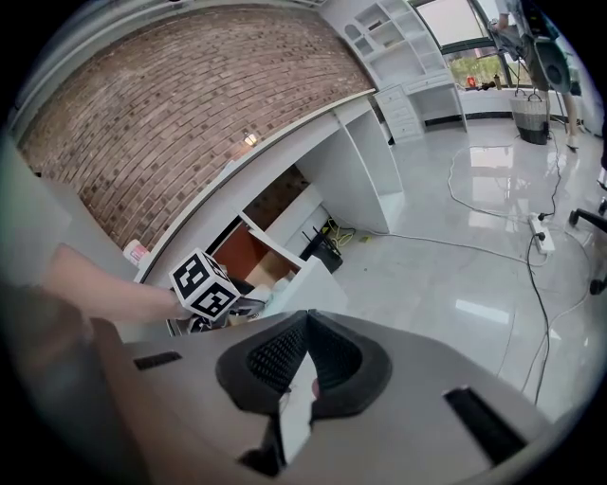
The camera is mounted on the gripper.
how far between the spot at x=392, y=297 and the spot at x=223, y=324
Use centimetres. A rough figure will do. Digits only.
66
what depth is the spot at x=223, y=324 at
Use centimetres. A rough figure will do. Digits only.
21
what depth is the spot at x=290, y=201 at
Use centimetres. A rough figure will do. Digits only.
97
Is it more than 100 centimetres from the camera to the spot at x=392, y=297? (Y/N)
N.
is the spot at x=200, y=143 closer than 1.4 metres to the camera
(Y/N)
Y.
